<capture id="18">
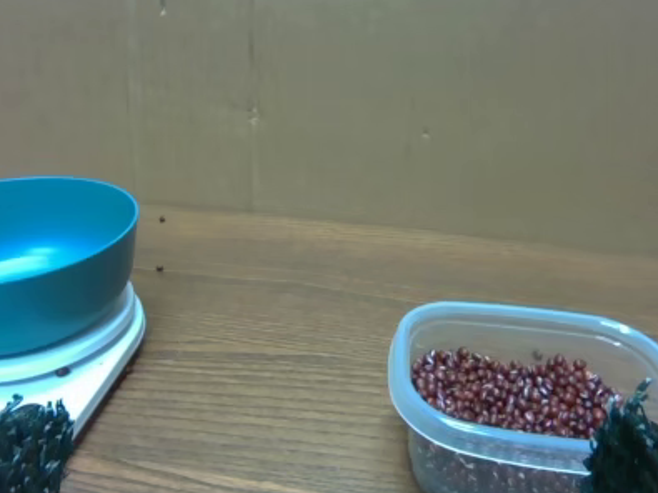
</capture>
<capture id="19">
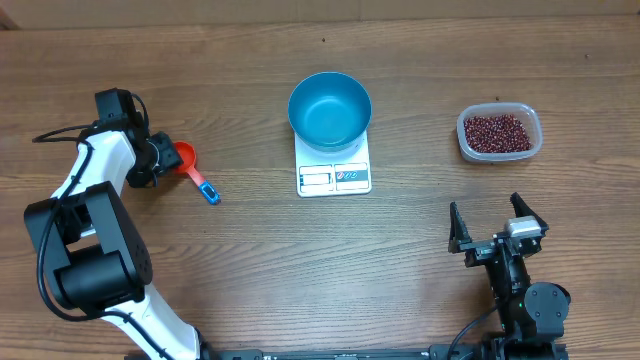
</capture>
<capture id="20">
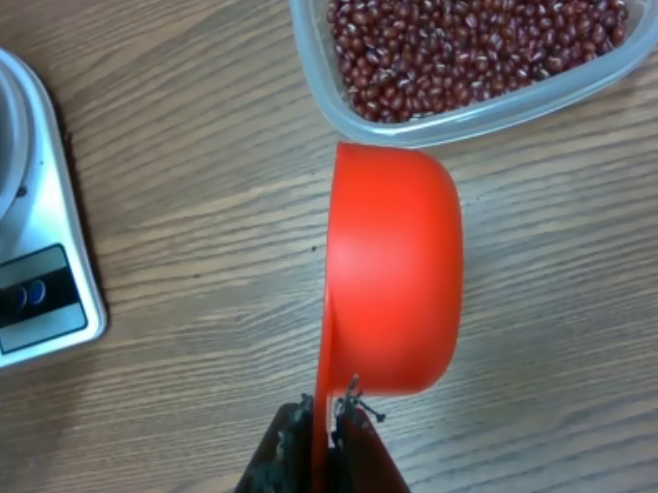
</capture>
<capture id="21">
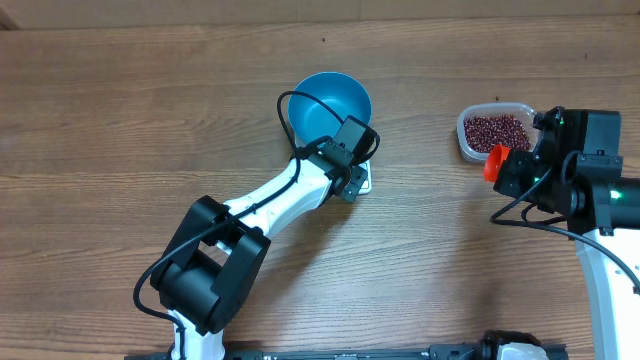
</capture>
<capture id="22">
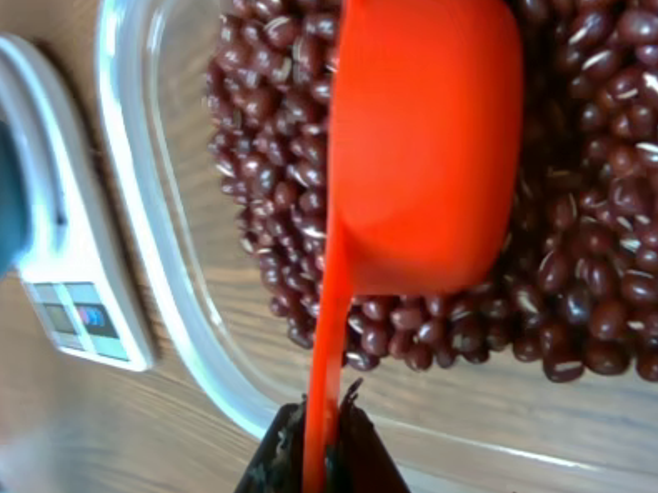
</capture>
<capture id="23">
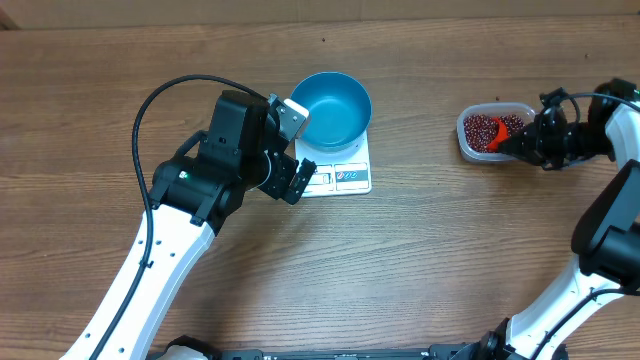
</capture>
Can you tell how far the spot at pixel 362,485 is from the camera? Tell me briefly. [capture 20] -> It's about 6.5 cm away.
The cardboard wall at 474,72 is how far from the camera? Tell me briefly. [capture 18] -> Roughly 55.0 cm from the viewpoint.
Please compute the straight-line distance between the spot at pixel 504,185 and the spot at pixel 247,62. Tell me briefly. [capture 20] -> It's about 17.3 cm.
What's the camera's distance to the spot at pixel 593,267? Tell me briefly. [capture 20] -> I'd estimate 28.3 cm.
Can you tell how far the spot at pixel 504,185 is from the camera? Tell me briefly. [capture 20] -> It's roughly 29.5 cm from the lens.
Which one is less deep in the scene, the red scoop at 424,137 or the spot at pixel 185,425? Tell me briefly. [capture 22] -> I'd say the red scoop at 424,137.
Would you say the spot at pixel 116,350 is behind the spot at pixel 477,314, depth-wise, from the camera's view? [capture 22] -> Yep
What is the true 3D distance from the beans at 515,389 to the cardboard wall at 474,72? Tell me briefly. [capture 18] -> Estimated: 34.9 cm.
